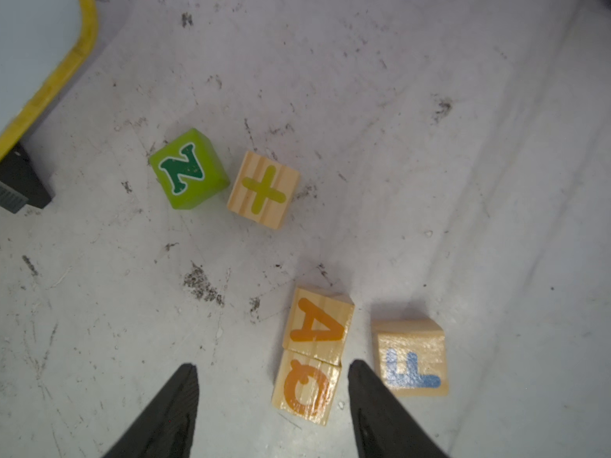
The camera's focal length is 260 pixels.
- fingertips to the block at 187,166 under 20 cm? Answer yes or no.
- Yes
